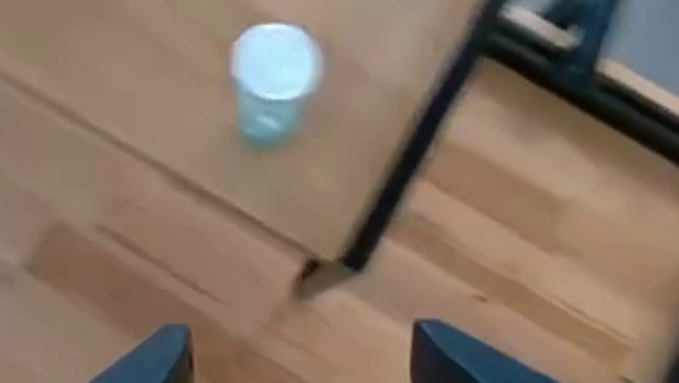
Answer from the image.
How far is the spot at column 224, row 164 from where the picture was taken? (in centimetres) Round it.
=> Looks like 27 centimetres.
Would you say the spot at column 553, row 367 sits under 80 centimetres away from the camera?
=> yes
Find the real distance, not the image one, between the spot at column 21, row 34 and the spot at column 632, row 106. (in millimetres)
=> About 374 millimetres.
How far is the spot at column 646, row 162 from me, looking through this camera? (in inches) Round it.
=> That's 19 inches.
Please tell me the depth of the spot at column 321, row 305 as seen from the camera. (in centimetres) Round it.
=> Roughly 41 centimetres.
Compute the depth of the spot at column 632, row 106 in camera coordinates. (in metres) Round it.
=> Roughly 0.47 metres from the viewpoint.
